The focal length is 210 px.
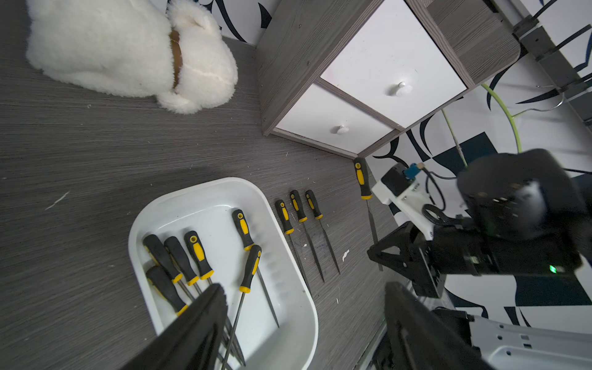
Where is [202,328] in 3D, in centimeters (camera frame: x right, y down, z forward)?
(-3.7, 5.2, 7.6)

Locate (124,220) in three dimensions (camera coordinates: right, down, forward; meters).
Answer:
(-0.216, 0.048, 0.251)

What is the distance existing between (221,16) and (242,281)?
557mm

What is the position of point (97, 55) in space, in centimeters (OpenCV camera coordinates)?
(-22.2, -12.5, 22.5)

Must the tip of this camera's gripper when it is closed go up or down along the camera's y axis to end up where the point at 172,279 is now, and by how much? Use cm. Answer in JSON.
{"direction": "down", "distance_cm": 6.0}

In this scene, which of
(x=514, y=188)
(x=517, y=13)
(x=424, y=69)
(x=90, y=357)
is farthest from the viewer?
(x=517, y=13)

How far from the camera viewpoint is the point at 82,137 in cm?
25.8

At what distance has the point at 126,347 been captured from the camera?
0.21m

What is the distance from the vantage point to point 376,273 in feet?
1.66

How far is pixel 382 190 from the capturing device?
0.28 metres

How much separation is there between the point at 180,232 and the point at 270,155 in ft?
0.74

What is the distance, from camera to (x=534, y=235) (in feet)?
0.58

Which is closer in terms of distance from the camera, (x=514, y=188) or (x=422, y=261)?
(x=514, y=188)

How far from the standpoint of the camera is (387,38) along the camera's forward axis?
0.987 ft

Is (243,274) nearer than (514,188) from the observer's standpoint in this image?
No

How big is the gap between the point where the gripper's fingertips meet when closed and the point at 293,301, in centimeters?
23.7

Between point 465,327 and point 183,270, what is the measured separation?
0.45 metres

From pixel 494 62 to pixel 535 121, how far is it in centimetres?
19.4

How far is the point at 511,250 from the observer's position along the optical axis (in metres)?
0.19

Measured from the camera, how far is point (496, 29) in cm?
40.8

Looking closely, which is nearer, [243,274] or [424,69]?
[243,274]

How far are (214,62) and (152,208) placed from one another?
0.723 ft

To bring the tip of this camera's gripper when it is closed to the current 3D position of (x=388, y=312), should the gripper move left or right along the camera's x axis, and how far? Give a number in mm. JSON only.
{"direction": "right", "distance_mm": 39}

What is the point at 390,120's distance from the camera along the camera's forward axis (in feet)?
1.59

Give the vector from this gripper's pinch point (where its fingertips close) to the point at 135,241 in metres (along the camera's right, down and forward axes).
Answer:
(-0.158, 0.006, 0.101)

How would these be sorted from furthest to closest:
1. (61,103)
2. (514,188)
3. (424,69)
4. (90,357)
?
(424,69) > (61,103) > (90,357) > (514,188)

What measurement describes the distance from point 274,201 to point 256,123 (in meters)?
0.17
